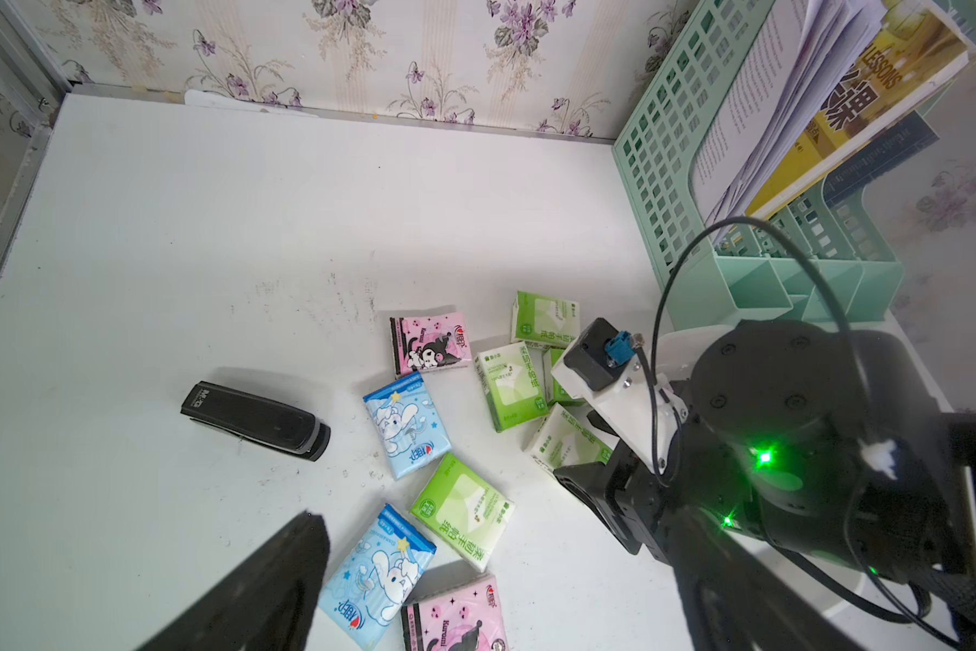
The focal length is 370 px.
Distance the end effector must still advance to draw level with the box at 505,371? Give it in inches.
9.3 in
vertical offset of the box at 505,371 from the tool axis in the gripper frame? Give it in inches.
down by 4.6 in
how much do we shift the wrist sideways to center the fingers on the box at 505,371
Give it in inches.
right by 0.2 in
